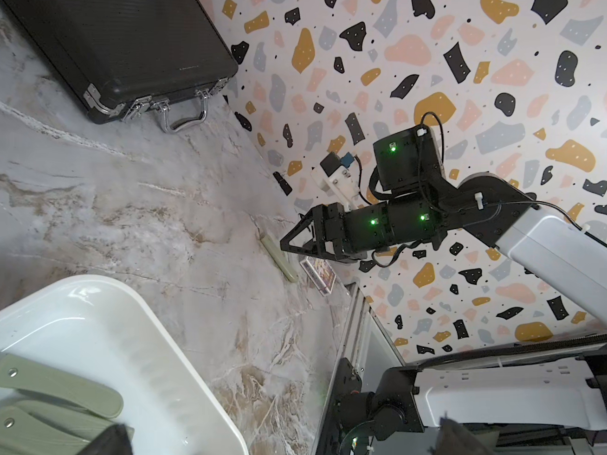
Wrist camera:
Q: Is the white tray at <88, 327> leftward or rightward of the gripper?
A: left
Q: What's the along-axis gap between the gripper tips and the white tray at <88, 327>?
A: around 7in
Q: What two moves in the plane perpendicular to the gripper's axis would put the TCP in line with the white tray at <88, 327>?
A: left by 7in, down by 4in
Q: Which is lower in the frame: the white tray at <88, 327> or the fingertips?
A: the fingertips
